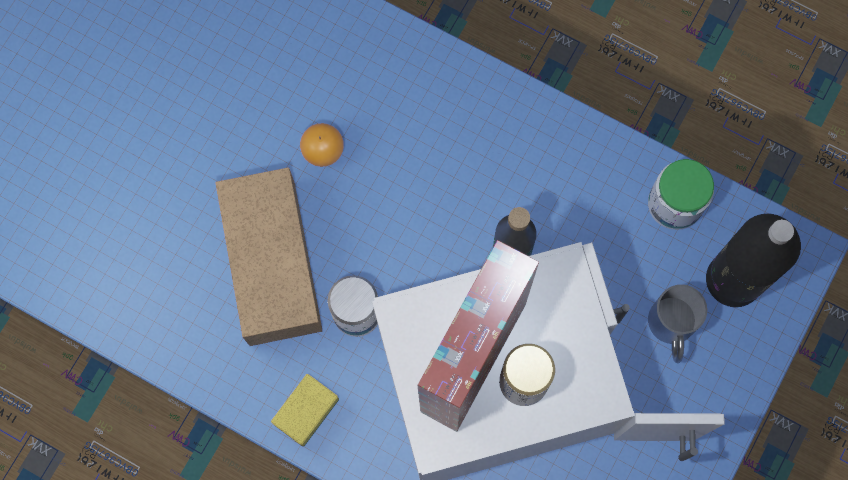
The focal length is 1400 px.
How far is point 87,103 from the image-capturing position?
2234 millimetres

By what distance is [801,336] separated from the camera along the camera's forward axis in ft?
7.000

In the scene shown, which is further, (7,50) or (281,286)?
(7,50)

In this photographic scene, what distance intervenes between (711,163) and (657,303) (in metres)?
0.894

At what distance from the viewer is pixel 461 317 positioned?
1.624m

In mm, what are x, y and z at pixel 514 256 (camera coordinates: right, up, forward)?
(106, -19, 1640)

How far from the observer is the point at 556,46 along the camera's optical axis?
115.80 inches

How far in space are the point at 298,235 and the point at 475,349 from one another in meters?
0.554

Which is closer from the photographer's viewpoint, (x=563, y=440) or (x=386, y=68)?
(x=563, y=440)

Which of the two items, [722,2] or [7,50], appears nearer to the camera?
[7,50]

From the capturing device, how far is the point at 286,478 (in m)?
2.738

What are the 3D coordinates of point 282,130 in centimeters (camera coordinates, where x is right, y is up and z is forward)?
(-22.4, 17.3, 222.0)

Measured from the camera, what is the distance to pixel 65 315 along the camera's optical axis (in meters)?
2.154

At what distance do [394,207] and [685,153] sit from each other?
0.917 meters

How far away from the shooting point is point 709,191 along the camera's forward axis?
2.074 m

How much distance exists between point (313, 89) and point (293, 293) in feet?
1.177

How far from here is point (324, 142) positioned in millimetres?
2149
